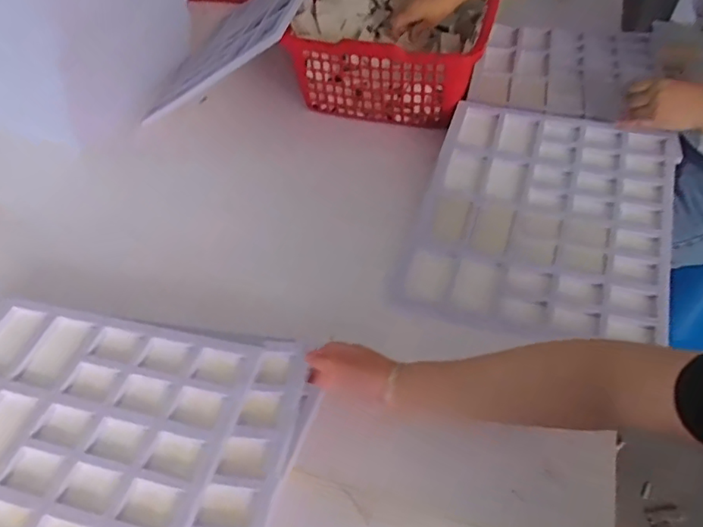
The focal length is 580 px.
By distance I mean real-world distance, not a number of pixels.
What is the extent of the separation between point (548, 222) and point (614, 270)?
0.113 m

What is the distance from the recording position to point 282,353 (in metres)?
0.649

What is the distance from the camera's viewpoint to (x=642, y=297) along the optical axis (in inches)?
28.70

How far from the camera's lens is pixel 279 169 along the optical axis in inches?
46.88

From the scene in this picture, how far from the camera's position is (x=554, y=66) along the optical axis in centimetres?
107.9

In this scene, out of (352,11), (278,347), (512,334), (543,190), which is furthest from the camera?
(352,11)

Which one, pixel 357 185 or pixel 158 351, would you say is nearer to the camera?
pixel 158 351

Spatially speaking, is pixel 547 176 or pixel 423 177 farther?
pixel 423 177

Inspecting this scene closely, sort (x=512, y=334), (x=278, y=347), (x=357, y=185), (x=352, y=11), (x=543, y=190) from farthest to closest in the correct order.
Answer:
(x=357, y=185) > (x=352, y=11) > (x=543, y=190) > (x=512, y=334) > (x=278, y=347)

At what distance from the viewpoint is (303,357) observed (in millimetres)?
637

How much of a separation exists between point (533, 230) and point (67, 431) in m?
0.632

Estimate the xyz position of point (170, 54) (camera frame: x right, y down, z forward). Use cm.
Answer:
(-34.6, -39.8, 111.1)

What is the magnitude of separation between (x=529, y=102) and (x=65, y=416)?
91.0 cm

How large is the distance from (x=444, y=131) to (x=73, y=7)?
661 millimetres

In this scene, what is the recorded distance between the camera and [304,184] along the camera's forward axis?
3.944ft

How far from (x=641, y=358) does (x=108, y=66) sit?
0.991 m

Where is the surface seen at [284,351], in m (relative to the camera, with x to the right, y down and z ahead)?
(-0.075, 0.098, 0.650)

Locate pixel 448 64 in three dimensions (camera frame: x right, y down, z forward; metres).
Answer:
(0.148, -0.305, 0.895)

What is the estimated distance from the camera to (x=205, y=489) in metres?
0.560

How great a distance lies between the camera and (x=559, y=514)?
0.583 m

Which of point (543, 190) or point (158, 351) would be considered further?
point (543, 190)

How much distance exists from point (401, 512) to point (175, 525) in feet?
0.711

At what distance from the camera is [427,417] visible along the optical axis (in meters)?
0.595
